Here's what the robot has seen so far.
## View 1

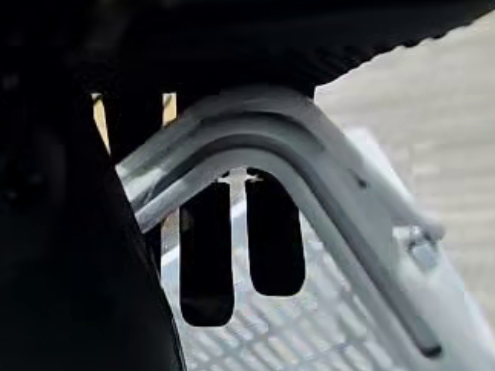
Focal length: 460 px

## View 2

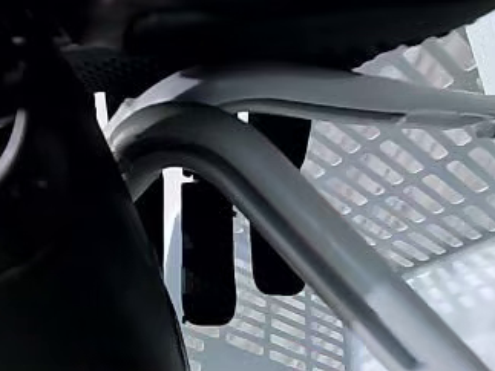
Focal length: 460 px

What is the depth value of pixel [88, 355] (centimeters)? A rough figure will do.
6 cm.
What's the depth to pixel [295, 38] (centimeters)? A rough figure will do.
7 cm.
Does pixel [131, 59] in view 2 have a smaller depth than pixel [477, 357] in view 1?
Yes.
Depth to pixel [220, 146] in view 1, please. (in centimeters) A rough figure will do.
8 cm.
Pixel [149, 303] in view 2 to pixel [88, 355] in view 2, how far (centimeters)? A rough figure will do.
1 cm.
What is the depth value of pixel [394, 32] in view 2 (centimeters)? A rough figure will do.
7 cm.
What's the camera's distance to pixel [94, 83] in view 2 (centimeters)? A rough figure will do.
7 cm.
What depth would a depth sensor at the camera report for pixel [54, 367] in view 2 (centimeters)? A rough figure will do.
6 cm.
